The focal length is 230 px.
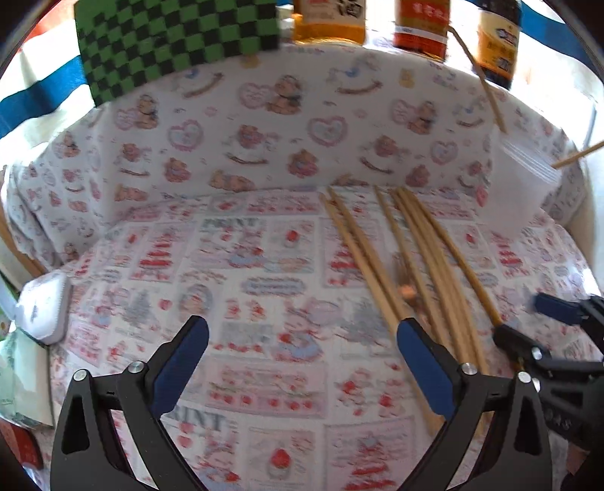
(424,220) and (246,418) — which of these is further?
(424,220)

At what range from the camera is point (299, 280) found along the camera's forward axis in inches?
6.58

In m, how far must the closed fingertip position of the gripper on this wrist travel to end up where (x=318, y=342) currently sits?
0.025

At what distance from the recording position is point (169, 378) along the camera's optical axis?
66mm

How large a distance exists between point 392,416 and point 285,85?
0.247 m

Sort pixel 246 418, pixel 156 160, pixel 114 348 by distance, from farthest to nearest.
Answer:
pixel 156 160 > pixel 114 348 > pixel 246 418

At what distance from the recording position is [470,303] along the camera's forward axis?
0.143 m

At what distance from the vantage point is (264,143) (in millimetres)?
198

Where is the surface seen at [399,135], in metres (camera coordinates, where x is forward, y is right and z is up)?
(0.191, 0.097, 0.114)

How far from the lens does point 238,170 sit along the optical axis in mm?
219

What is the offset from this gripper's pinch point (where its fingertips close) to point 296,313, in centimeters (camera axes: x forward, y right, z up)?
(2.0, -0.2, -0.6)

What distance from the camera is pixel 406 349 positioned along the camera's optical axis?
3.69 inches

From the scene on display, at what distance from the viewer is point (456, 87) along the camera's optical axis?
0.141m

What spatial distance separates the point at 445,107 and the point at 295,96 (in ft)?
0.480

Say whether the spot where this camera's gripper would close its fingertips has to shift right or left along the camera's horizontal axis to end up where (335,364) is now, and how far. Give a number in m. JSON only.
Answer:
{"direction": "right", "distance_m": 0.021}

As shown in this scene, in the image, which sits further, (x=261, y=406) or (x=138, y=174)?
(x=138, y=174)

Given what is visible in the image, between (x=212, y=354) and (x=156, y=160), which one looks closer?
(x=212, y=354)

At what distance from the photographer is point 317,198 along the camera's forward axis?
0.226m

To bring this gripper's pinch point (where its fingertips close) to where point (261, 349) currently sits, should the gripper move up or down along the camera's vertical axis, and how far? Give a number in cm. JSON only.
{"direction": "down", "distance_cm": 2.6}

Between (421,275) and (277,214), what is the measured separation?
136 mm

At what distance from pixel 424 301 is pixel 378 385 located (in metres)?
0.068

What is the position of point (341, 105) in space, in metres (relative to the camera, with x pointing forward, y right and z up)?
(0.170, 0.036, 0.127)

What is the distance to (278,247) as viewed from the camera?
18.8 centimetres

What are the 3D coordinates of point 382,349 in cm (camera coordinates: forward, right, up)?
(13.0, 5.2, -6.1)

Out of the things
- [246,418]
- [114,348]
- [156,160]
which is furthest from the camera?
[156,160]

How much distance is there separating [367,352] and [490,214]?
8.08 inches
